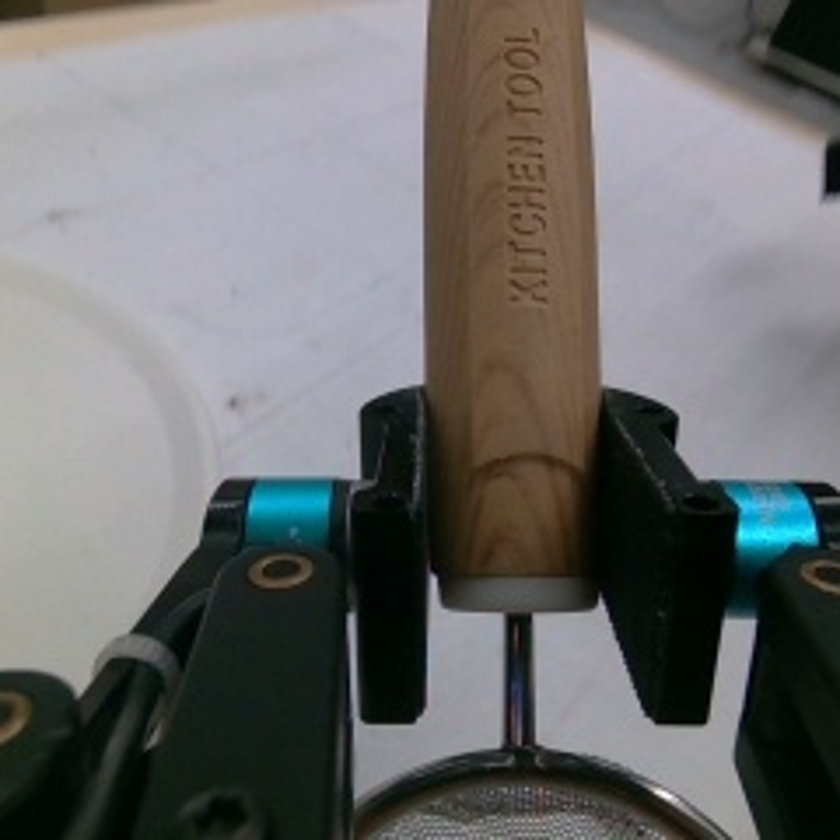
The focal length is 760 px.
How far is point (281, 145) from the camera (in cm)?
37.3
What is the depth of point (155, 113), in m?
0.37
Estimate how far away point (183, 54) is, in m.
0.42
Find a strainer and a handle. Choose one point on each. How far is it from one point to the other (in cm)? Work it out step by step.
Strainer: pixel (523, 792), depth ≈ 8.3 cm
Handle: pixel (512, 218), depth ≈ 9.0 cm
Difference in the image plane ≈ 6.5 cm
Depth difference = 9.0 - 8.3 = 0.7 cm
Distance = √(difference in the image plane² + depth difference²) = √(6.5² + 0.7²) = 6.5 cm
